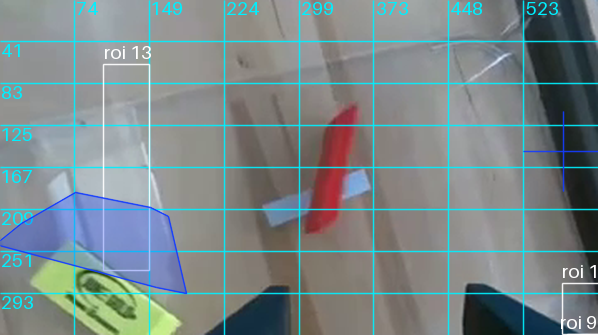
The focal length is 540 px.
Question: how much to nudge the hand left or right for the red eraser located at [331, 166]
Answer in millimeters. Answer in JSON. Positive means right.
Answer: {"right_mm": -11}

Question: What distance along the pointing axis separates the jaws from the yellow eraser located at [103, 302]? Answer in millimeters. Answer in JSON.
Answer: {"estimate_mm": 71}

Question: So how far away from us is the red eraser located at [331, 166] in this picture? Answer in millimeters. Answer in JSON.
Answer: {"estimate_mm": 219}

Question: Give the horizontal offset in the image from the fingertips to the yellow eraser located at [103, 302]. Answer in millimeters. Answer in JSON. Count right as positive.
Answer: {"right_mm": -92}

